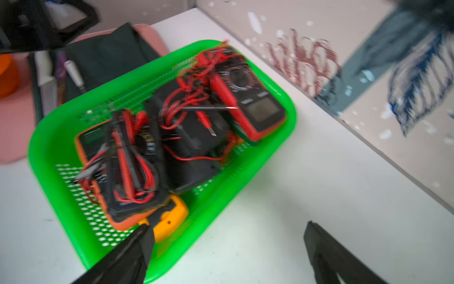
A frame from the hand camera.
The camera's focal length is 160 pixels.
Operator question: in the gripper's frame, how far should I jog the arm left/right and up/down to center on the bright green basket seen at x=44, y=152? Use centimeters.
It's 24.6 centimeters left and 2.1 centimeters down.
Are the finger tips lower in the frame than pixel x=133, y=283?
No.
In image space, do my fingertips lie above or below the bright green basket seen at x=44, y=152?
In the photo, the fingertips are below the bright green basket seen at x=44, y=152.
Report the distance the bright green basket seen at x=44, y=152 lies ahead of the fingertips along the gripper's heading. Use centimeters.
Approximately 11.8 centimeters.
